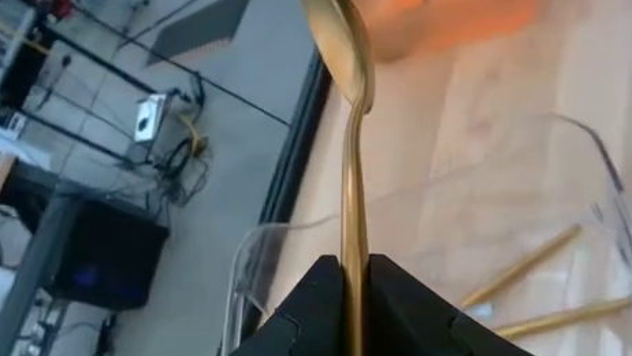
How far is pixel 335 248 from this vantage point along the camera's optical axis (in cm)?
41.7

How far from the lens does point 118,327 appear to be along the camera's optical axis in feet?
7.819

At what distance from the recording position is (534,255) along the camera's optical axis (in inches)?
11.60

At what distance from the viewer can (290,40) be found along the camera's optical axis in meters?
2.397

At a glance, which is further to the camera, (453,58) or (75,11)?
(75,11)

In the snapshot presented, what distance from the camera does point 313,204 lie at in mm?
464

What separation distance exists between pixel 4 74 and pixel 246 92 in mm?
1270

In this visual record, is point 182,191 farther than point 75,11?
No

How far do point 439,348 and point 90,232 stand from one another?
7.702 feet

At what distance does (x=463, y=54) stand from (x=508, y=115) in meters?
0.090

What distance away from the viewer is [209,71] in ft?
9.604

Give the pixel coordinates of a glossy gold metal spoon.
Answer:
[353,173]

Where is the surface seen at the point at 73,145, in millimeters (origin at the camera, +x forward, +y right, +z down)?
(3097, -1708, -224)

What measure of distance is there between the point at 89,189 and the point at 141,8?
3.000 m

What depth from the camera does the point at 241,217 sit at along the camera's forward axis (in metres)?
2.032

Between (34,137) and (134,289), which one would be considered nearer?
(134,289)

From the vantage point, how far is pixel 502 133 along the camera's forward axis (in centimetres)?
35.1

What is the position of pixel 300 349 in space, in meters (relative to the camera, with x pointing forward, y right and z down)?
(0.060, -0.002, 0.024)
